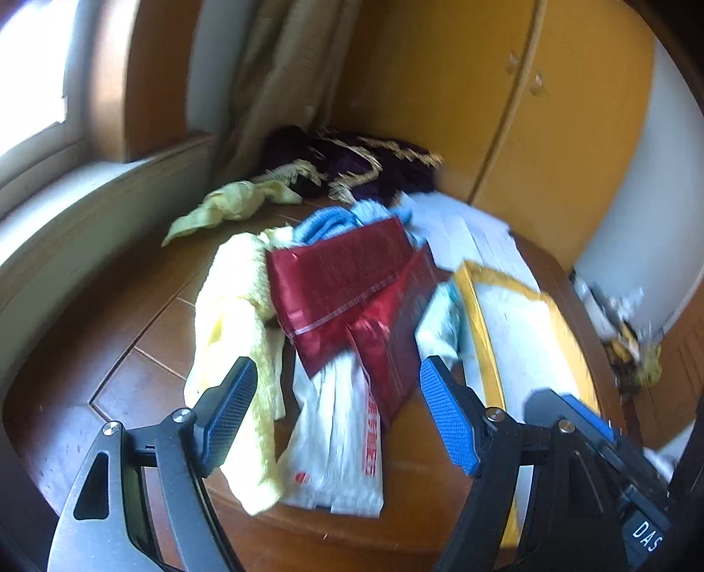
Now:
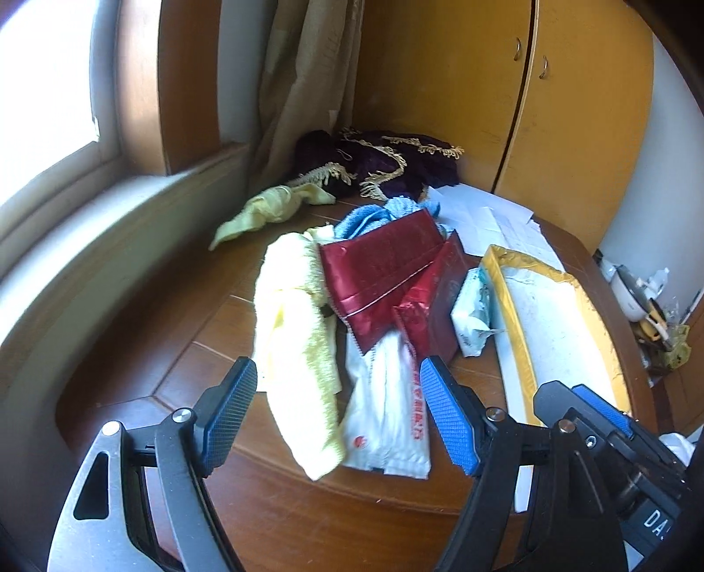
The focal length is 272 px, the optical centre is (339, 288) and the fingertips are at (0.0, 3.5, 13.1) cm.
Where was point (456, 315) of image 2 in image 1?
[420, 336]
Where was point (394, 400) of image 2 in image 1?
[343, 431]
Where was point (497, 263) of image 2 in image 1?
[470, 279]
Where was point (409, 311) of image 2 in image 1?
[366, 332]
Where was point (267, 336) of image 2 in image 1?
[202, 352]
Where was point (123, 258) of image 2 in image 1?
[72, 249]
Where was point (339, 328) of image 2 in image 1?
[288, 344]
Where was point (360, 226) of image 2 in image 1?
[321, 230]
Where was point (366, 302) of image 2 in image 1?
[317, 318]
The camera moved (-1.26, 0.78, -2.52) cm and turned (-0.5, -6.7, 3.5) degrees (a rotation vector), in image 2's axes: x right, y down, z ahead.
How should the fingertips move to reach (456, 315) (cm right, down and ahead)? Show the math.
Match in image 1: (420, 336)
Lens distortion: small
Without the rotation = (420, 336) rotated by (0.5, 6.7, -3.5) degrees = (459, 329)
Parallax in y = 329 - 315 = 14 px
Pixels from centre = 329 - 288 = 41 px
Depth = (focal length × move down - pixels from centre × move ahead) / parallax = (272 × 0.78 - 41 × (-2.52)) / 14 = (212.16 - (-103.32)) / 14 = 315.48 / 14 = 22.5 cm
Right of the camera ≈ 10.4 cm
Down from the camera ≈ 2.4 cm
Offset = (right, down, depth) - fingertips = (10.4, 2.4, 22.5) - (0.0, 3.5, 13.1) = (10.4, -1.1, 9.4) cm
Would the fingertips close on that exact spot? no
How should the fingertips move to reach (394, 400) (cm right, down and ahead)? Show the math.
Match in image 1: (343, 431)
Lens distortion: too large to triangulate
Depth ≈ 17.2 cm
Right of the camera ≈ 3.8 cm
Down from the camera ≈ 7.7 cm
Offset = (right, down, depth) - fingertips = (3.8, 7.7, 17.2) - (0.0, 3.5, 13.1) = (3.8, 4.2, 4.1) cm
Would the fingertips close on that exact spot? no
